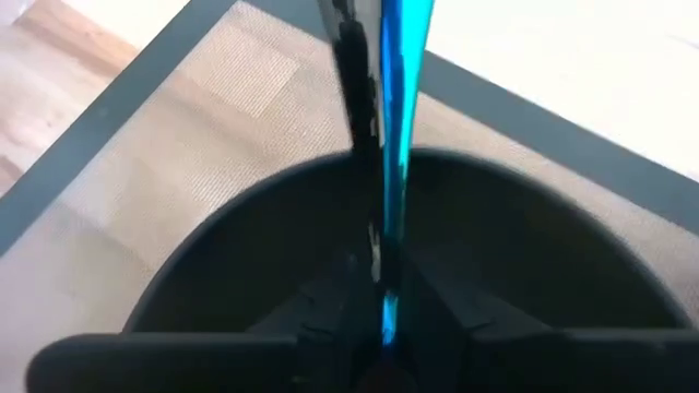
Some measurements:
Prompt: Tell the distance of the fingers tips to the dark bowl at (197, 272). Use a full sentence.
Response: The distance from the fingertips to the dark bowl at (197, 272) is 54 millimeters.

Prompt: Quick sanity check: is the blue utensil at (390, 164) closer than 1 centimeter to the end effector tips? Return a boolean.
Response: false

